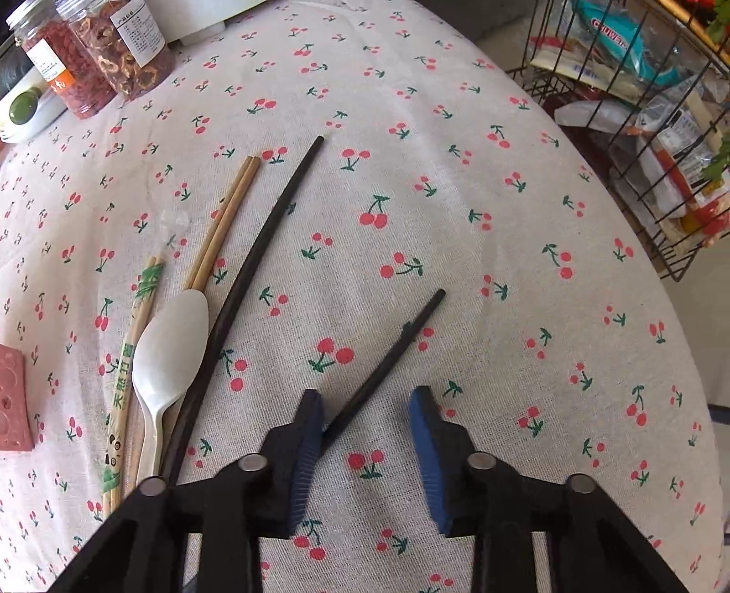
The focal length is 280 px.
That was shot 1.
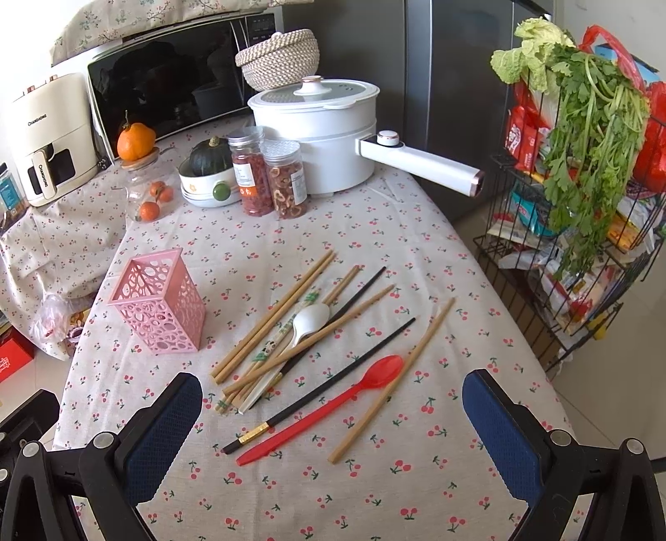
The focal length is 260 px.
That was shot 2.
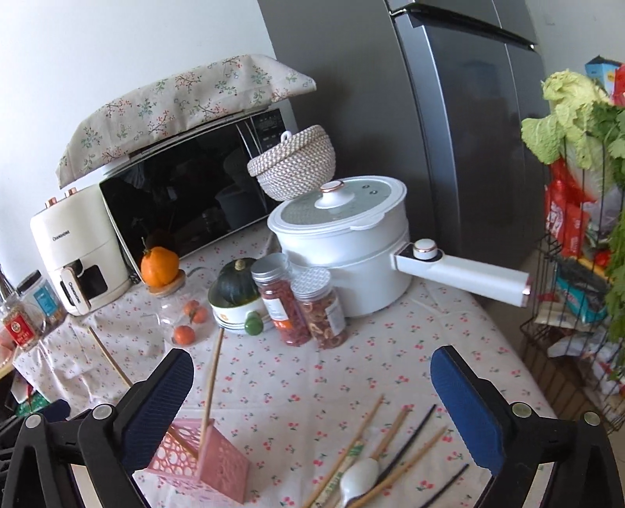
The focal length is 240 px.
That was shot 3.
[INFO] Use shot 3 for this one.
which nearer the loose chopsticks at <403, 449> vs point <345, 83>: loose chopsticks at <403, 449>
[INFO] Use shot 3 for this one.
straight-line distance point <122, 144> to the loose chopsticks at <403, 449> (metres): 0.68
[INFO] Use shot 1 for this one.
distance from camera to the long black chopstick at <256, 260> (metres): 0.14
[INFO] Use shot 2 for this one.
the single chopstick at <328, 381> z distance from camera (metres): 0.29
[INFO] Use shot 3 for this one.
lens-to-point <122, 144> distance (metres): 0.44
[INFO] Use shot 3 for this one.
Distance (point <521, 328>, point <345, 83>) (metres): 0.71
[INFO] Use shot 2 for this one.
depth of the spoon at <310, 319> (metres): 0.34
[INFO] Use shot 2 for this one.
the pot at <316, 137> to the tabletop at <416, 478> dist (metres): 0.47
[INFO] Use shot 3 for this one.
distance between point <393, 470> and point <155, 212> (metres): 0.63
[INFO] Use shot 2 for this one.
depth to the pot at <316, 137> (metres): 0.45
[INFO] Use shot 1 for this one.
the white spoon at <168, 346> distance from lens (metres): 0.11
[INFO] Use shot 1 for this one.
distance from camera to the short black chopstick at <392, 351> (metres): 0.13
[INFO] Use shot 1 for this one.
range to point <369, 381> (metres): 0.12
